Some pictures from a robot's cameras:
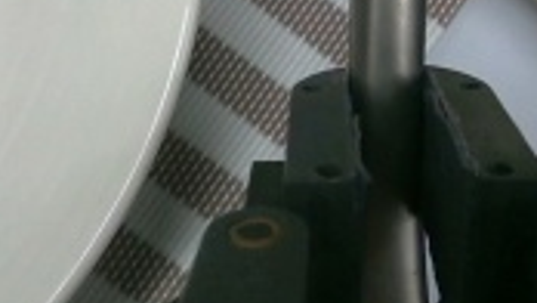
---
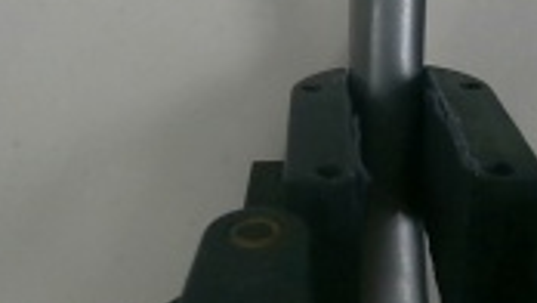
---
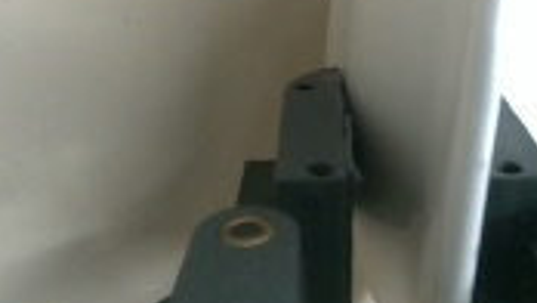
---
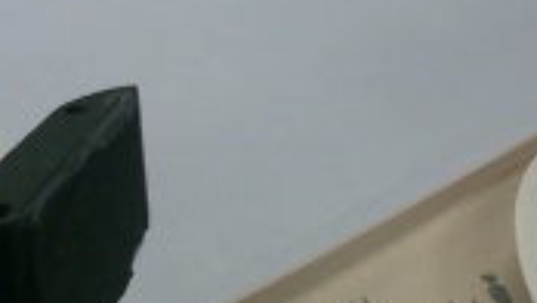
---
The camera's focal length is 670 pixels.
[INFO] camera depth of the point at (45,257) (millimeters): 73
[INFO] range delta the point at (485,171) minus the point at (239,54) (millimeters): -88
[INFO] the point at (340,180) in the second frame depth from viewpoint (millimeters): 74
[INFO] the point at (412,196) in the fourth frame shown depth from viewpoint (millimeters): 310
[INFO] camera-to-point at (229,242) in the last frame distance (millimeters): 281
